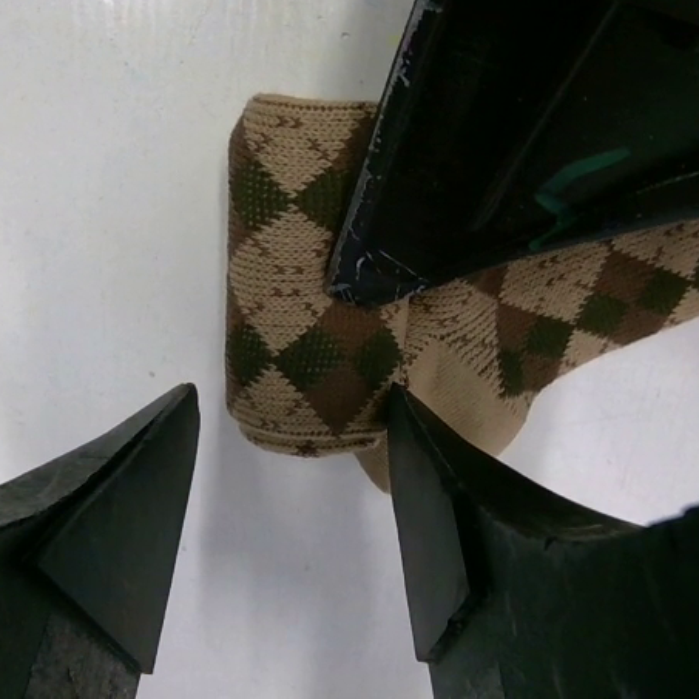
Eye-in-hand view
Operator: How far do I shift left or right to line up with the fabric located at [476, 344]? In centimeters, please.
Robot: 4.8 centimeters right.
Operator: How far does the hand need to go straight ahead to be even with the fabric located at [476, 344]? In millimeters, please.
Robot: 18 millimeters.
